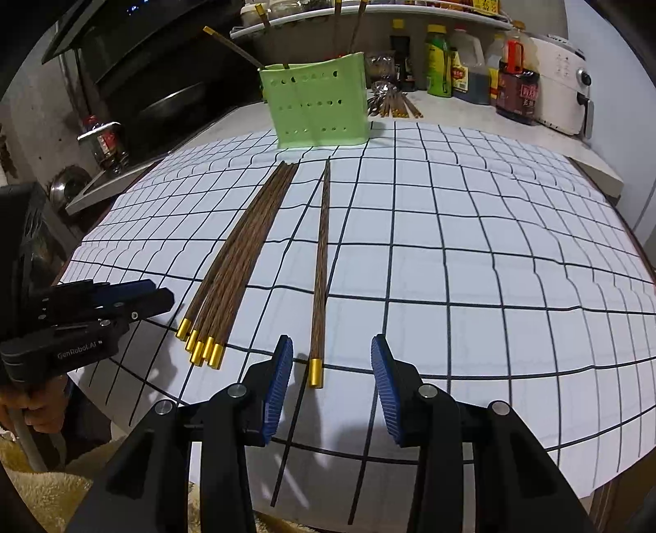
Input: What distance separates the point at (359, 313) from the camera?
Output: 156 millimetres
Input: Give me the range from the camera to the point at (317, 361).
Output: 135 millimetres
Input: From the camera's point of view, which is nearer: the point at (355, 143) or the point at (308, 85)?
Output: the point at (308, 85)
Input: Estimate how far from the lens the point at (309, 454) is.
Output: 107 millimetres
Input: From the camera, how far is the point at (340, 115)?
Output: 292 millimetres
Input: Please tell me the depth of the point at (379, 420) as seen from the camera.
Output: 114 millimetres
